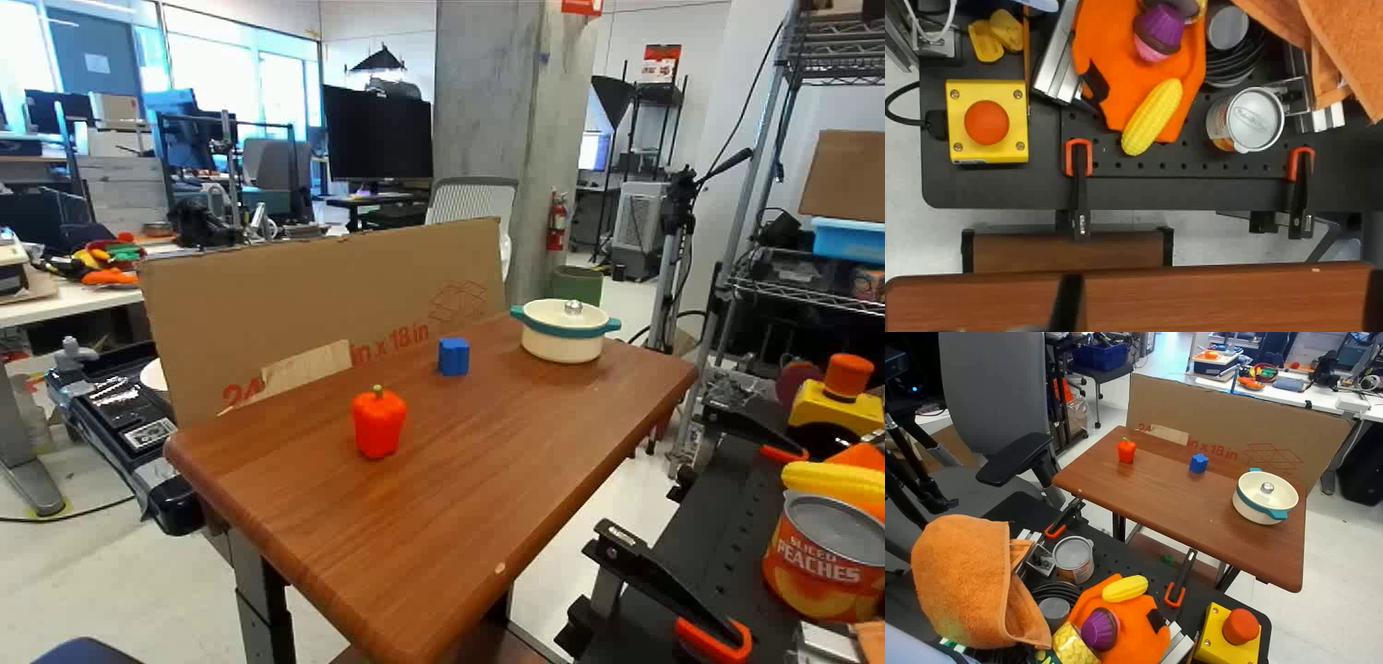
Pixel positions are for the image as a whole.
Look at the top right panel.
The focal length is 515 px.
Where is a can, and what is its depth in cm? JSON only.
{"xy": [1248, 118], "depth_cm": 53.9}
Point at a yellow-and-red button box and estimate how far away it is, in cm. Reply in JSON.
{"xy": [989, 123], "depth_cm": 48.6}
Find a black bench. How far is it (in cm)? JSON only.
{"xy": [1176, 190], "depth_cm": 59.8}
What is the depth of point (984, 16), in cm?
50.5
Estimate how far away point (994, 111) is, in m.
0.49
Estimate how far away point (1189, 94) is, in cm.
54.2
